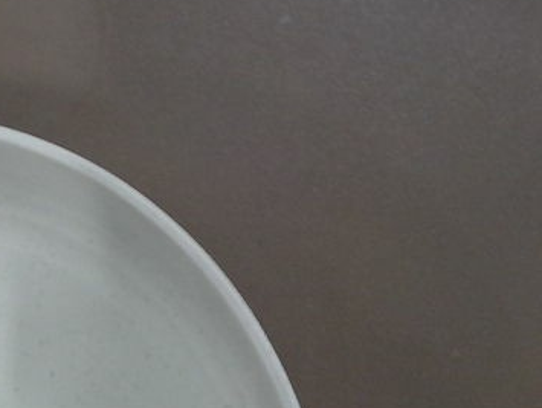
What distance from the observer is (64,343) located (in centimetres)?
17.0

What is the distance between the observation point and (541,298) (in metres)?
0.175

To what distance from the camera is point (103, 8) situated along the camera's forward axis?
0.608 feet

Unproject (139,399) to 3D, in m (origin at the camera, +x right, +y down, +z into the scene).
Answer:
(-0.031, 0.046, 0.168)

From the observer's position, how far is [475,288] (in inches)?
6.92

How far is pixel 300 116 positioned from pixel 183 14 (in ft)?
0.135

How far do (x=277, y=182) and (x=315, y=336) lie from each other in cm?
4.0

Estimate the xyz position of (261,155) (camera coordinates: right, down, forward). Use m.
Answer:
(-0.002, -0.013, 0.181)

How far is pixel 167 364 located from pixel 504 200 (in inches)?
3.58

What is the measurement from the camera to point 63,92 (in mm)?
185

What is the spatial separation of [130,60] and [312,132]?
2.03 inches

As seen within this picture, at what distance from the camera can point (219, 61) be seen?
7.18 inches

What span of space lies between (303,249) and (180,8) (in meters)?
0.071

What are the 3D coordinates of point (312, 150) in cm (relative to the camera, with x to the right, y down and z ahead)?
(1.0, -1.4, 18.0)

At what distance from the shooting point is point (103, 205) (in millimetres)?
163

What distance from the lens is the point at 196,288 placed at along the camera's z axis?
0.162 meters

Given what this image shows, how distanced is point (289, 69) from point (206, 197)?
3.9cm

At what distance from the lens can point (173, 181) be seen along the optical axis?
0.182 m
